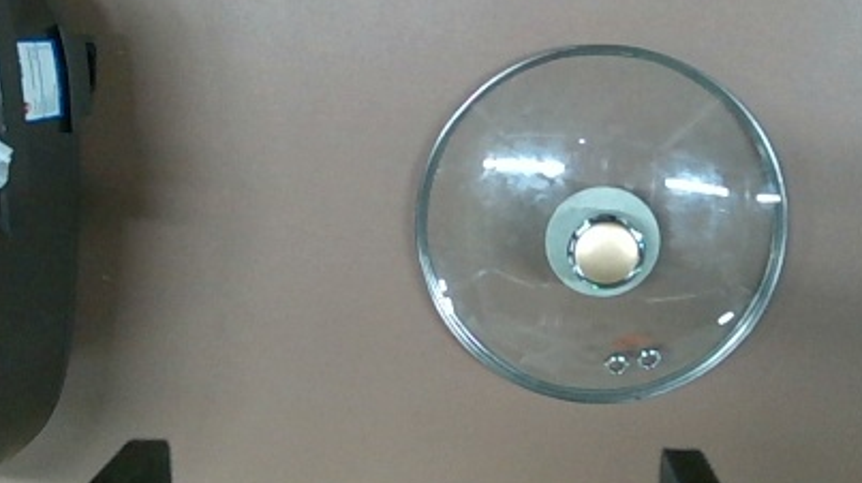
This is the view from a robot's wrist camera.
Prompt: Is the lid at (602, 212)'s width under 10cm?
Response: No

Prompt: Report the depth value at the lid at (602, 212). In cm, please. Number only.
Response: 49.7

